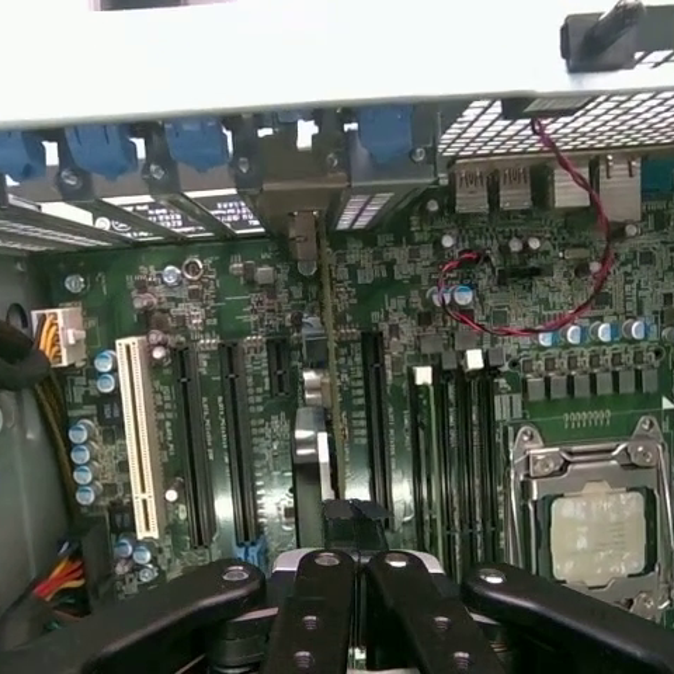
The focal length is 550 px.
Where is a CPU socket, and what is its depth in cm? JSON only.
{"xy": [590, 509], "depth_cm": 24.5}
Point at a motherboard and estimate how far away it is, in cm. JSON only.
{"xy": [531, 450], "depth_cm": 24.7}
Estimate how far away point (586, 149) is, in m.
0.202
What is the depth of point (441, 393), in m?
0.243
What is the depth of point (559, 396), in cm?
24.3
